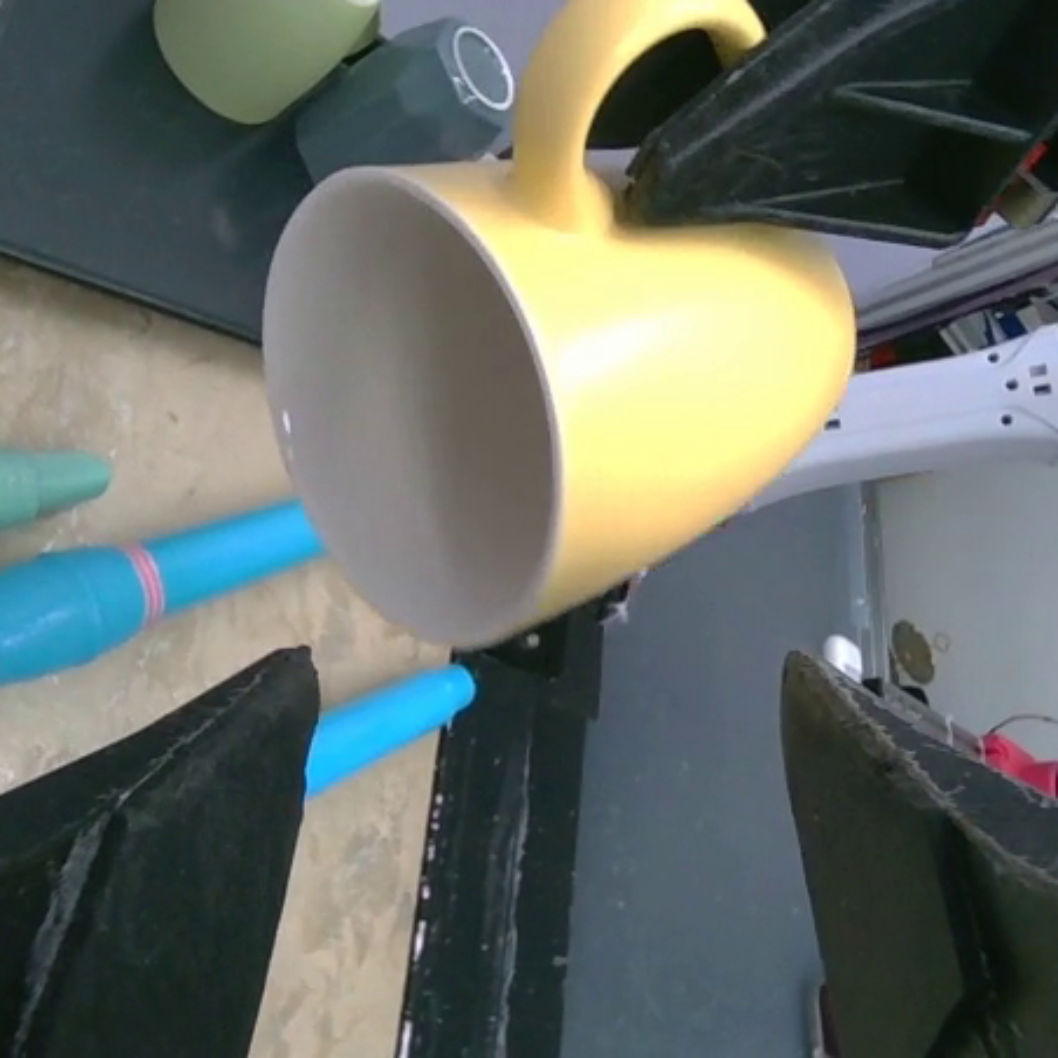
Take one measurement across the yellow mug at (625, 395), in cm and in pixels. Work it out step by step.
Physical span: about 7.2 cm
Edge pixels: (452, 164), (720, 521)
Span in pixels = sqrt((720 - 452)^2 + (521 - 164)^2) = 446 px
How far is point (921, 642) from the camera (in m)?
2.70
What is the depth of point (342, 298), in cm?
16.6
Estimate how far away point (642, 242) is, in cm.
15.2
